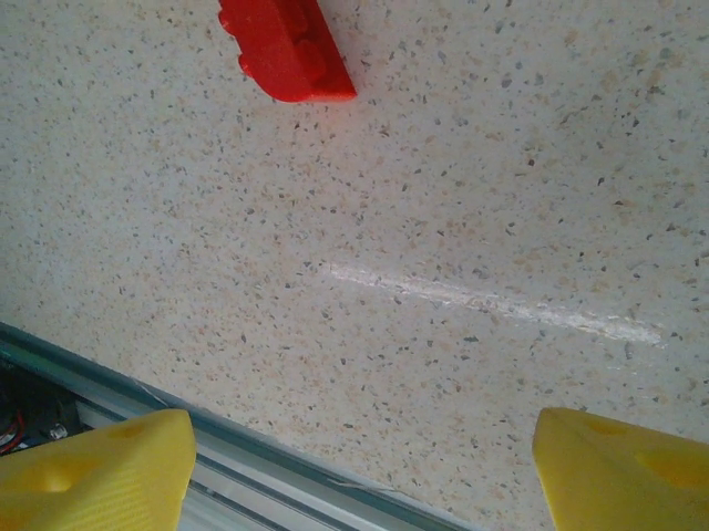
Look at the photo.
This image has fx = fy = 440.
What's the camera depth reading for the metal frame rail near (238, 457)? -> 0.280 m.
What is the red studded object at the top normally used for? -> Building things in play
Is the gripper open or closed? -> Open
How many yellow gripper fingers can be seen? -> Two
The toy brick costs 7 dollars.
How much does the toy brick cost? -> The toy brick costs 7 dollars.
